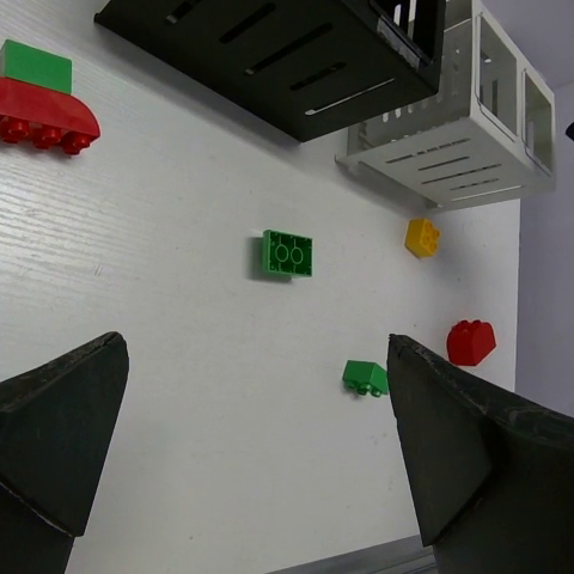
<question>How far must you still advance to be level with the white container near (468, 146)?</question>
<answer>Ignoring sideways offset, the white container is ahead of the fingertips along the gripper's axis by 10.2 inches.</answer>
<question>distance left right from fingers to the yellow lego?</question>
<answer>Lining my fingers up with the yellow lego takes a sideways move of 6.5 inches to the right.</answer>
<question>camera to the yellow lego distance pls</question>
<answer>Along the camera's viewing axis, the yellow lego is 19.9 inches out.</answer>
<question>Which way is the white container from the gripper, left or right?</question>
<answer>Compared with the jaws, the white container is off to the right.</answer>
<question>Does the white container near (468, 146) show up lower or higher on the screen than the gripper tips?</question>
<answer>In the picture, the white container near (468, 146) appears higher than the gripper tips.</answer>
